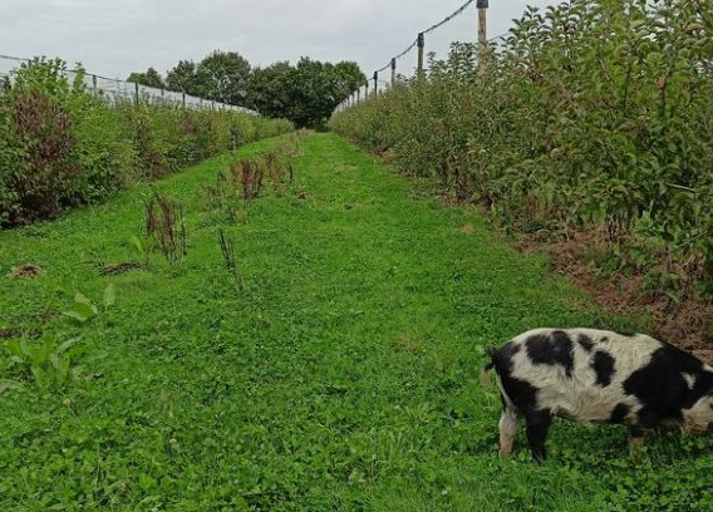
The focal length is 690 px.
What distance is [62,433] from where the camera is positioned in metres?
3.76

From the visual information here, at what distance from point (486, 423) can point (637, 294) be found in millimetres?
2424

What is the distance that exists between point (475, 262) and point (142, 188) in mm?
9134

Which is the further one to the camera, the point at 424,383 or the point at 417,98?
the point at 417,98

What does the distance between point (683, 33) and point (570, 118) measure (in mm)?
849

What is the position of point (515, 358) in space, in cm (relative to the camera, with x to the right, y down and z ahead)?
(78, 50, 340)

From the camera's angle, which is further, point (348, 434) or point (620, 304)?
point (620, 304)

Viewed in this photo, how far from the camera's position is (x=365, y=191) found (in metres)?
13.1

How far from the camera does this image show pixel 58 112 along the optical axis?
428 inches

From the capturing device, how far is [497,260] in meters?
7.28

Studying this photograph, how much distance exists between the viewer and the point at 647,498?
297cm

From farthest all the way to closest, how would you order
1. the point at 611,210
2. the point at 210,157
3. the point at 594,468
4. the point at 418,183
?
1. the point at 210,157
2. the point at 418,183
3. the point at 611,210
4. the point at 594,468

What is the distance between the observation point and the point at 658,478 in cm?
311

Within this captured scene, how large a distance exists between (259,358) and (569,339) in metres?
2.27

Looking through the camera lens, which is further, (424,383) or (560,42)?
(560,42)

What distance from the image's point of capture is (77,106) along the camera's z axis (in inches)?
461

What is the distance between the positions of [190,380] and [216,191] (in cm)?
775

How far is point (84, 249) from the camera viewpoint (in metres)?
8.60

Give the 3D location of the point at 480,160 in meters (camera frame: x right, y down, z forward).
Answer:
(1.69, -1.32, 9.36)

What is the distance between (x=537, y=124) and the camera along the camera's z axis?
605 cm

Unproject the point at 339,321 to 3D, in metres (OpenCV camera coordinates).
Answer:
(-0.14, 0.53, 5.61)

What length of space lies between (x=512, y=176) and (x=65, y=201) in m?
8.94

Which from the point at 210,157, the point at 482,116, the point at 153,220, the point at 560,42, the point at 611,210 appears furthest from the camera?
the point at 210,157
